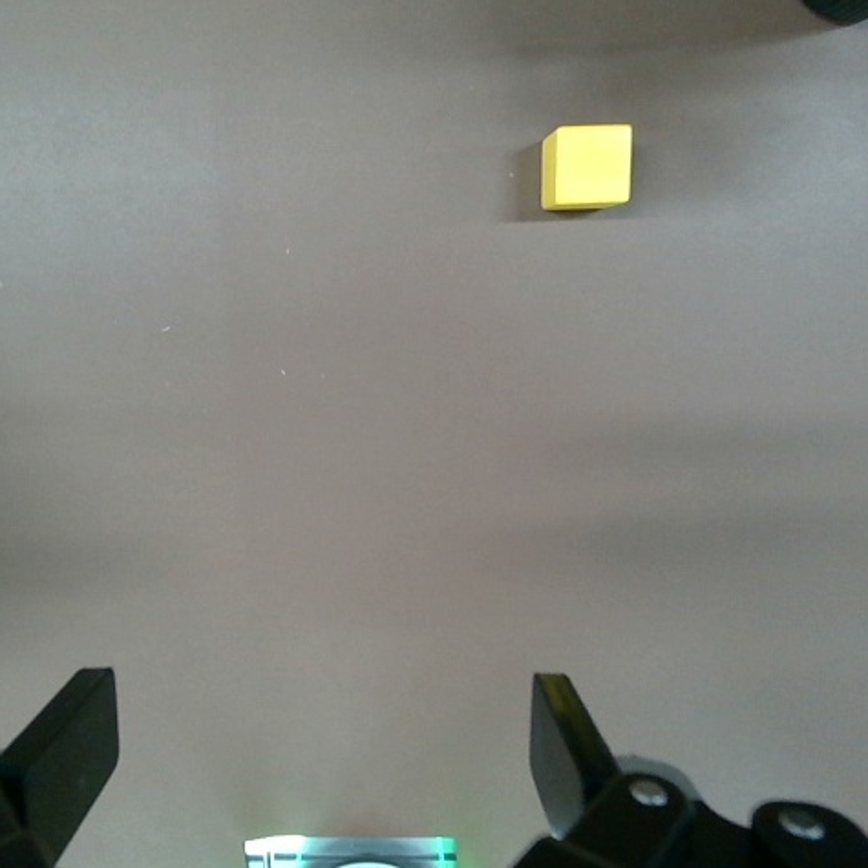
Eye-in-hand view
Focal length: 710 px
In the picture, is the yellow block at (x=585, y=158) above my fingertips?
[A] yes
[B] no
A
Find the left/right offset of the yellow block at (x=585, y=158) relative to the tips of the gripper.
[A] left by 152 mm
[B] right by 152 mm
B
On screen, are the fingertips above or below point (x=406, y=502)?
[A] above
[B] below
B
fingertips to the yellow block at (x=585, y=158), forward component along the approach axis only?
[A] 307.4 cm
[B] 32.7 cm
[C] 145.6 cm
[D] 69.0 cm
B
